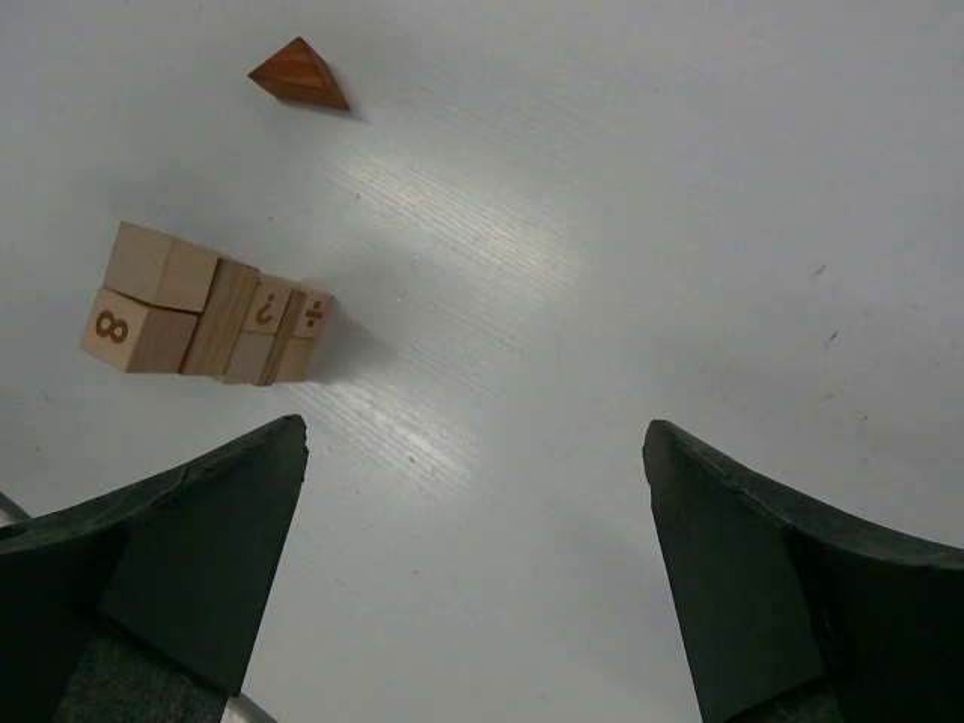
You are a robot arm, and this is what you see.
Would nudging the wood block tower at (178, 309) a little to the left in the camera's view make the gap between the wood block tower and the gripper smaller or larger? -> larger
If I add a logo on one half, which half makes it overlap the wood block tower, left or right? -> left
